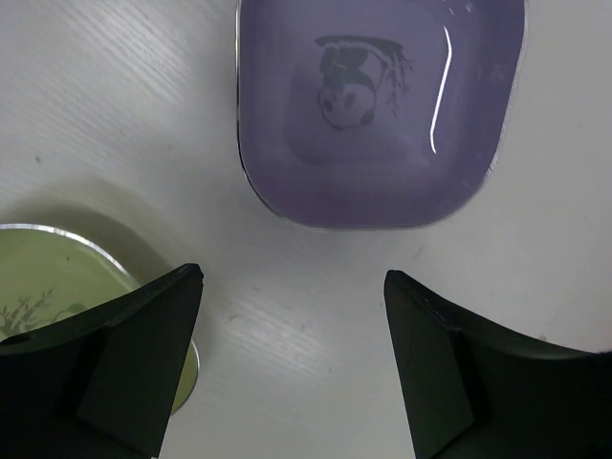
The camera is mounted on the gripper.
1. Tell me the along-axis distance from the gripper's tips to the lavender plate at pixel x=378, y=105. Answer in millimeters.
112 mm
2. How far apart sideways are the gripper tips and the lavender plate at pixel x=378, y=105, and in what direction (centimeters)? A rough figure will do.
5 cm to the right
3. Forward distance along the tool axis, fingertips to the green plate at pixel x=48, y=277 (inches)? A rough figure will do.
1 in
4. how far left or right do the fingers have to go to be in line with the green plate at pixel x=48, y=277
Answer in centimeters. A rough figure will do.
14 cm to the left
